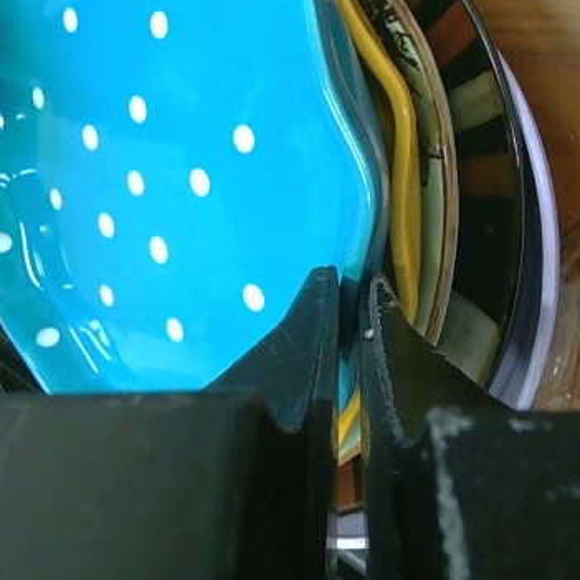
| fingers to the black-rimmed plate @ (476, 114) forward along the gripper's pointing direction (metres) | 0.03 |
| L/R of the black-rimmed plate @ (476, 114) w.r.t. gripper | right |
